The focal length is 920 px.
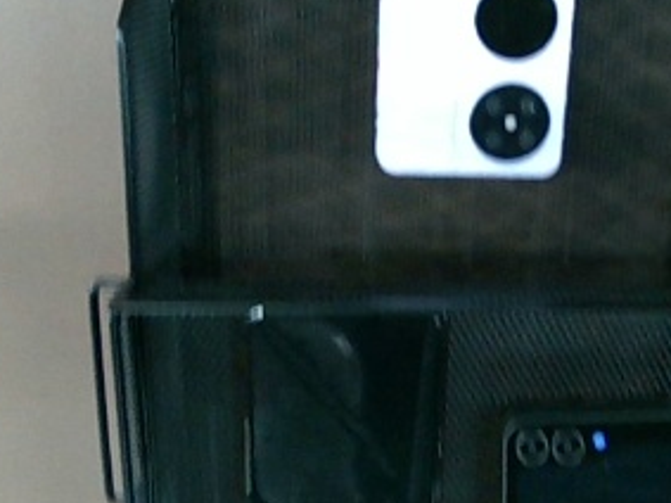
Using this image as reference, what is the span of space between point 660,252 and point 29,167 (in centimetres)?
31.2

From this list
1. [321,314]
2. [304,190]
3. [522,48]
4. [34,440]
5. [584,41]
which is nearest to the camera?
[321,314]

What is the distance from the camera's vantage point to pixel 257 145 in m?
0.44

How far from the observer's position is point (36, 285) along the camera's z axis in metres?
0.47

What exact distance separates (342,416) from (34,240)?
0.680 feet

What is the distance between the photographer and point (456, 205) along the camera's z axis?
0.45 meters

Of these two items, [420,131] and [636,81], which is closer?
[420,131]

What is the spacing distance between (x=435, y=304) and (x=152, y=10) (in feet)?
0.47

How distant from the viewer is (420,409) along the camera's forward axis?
33.4 centimetres

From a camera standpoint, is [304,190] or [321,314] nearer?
[321,314]

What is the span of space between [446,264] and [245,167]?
0.360 feet

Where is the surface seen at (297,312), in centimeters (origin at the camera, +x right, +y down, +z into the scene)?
(-1.2, 2.0, 31.0)

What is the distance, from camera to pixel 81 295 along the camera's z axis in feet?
1.55

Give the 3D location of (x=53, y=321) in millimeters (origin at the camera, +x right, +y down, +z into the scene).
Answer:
(-141, 35, 479)

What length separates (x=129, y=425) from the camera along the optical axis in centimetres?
34.2

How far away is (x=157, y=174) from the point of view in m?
0.35

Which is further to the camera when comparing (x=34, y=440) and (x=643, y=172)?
(x=34, y=440)

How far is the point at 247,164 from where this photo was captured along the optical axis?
0.44 m

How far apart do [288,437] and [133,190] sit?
0.10m

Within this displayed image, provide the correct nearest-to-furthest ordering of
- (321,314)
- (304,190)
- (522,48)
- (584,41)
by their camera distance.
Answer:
(321,314)
(522,48)
(584,41)
(304,190)

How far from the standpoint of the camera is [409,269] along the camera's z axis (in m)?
0.46

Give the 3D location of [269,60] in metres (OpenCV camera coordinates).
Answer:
(-0.030, -0.088, 0.426)

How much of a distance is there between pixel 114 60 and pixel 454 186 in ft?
0.56
